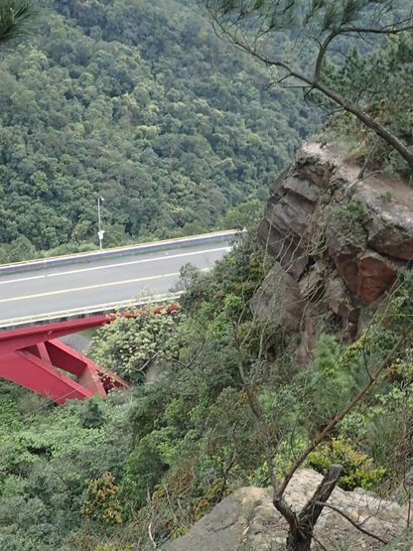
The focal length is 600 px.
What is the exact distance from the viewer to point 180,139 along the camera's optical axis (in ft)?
108

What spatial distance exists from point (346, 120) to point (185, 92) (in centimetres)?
2880

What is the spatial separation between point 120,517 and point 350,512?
4.00 meters

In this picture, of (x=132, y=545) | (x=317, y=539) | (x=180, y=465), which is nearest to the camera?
(x=317, y=539)

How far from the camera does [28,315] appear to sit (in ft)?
46.9

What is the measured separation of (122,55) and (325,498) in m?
37.0

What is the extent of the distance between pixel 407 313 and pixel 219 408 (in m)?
3.53

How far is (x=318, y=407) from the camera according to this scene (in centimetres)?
501

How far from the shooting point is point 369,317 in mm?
7097

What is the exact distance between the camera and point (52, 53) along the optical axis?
35132 millimetres

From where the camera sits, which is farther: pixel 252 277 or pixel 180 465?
pixel 252 277

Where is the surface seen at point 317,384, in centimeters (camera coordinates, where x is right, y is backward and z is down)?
(93, -519, 93)

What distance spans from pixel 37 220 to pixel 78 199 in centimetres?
231

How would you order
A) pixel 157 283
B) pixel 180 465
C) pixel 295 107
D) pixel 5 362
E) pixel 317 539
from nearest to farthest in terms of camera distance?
1. pixel 317 539
2. pixel 180 465
3. pixel 5 362
4. pixel 157 283
5. pixel 295 107

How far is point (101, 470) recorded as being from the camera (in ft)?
27.6

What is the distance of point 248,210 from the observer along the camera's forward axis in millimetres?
16100

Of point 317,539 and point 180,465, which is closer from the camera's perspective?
point 317,539

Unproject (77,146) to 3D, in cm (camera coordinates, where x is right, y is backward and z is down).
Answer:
(-663, -3062, -661)

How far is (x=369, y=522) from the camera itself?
3111 mm

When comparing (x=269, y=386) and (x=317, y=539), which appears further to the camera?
(x=269, y=386)

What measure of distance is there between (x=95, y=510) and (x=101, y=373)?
7.49 meters

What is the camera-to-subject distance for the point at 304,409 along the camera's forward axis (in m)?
5.08

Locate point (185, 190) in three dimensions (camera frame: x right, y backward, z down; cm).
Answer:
(-112, -3041, -428)
